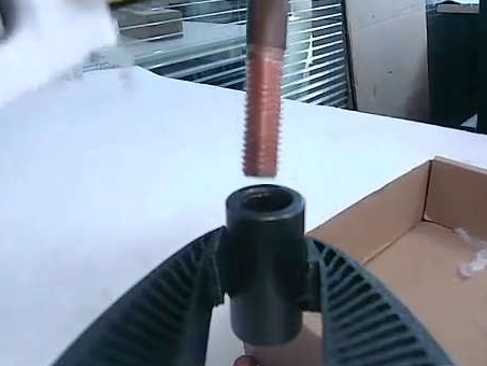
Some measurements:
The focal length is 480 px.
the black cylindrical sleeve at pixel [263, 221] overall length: 3.8 cm.
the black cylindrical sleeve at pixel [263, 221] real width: 1.9 cm.
